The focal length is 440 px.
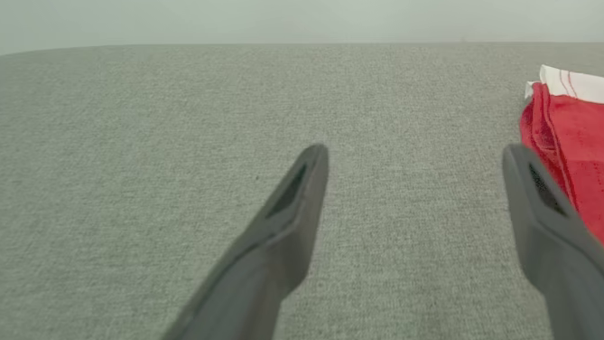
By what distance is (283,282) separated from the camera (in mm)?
87

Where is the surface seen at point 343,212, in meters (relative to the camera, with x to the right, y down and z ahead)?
(0.019, 0.019, 0.201)

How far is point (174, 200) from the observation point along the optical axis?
8.82 inches

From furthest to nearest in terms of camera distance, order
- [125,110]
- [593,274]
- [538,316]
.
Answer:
[125,110] → [538,316] → [593,274]

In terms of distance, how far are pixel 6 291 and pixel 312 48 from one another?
23.5cm

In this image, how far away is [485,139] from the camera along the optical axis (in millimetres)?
227

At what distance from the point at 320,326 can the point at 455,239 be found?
64mm

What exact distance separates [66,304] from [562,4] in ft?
1.60

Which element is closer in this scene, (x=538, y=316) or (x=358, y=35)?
(x=538, y=316)

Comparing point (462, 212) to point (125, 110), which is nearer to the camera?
point (462, 212)

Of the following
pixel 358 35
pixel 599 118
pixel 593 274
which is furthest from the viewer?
pixel 358 35

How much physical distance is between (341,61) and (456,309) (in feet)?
0.69

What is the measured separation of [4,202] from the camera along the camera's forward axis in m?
0.24

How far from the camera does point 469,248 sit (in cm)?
17.6

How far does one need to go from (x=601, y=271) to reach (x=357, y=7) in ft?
1.44

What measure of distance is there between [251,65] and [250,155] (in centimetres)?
11.0

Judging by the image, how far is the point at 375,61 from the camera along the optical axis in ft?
1.04

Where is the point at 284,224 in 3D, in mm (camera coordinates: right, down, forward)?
(-3, 10, 86)

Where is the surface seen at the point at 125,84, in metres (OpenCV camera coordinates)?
(-0.115, -0.058, 0.321)

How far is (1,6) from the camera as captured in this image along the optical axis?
0.52 m

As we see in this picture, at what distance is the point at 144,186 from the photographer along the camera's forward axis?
234 millimetres

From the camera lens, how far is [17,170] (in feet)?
0.85
